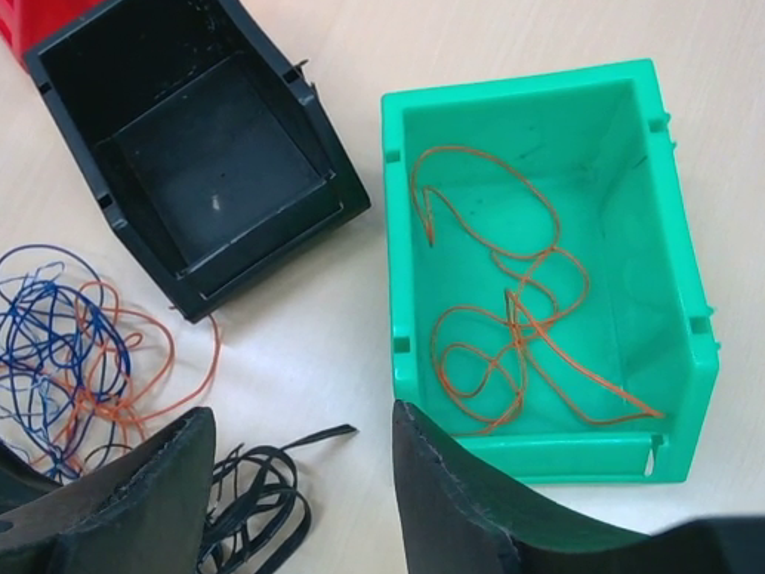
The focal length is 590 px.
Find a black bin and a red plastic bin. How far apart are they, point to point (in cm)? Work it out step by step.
Black bin: pixel (206, 147), depth ≈ 38.0 cm
Red plastic bin: pixel (28, 12), depth ≈ 36.9 cm
Offset in the image plane ≈ 14.0 cm
Depth offset = 38.0 - 36.9 = 1.1 cm
Total distance = √(offset in the image plane² + depth offset²) = √(14.0² + 1.1²) = 14.0 cm
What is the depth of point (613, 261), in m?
0.291
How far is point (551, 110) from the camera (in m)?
0.269
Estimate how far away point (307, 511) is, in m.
0.301
